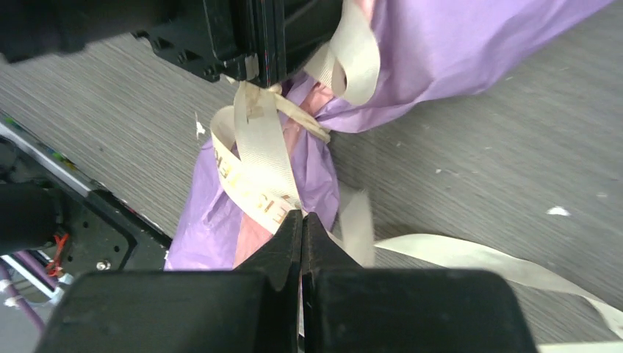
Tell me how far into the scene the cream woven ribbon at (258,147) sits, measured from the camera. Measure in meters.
0.17 meters.
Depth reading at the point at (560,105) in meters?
0.21 meters.
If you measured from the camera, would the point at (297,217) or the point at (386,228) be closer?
The point at (297,217).
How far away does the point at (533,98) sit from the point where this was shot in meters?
0.22 meters.
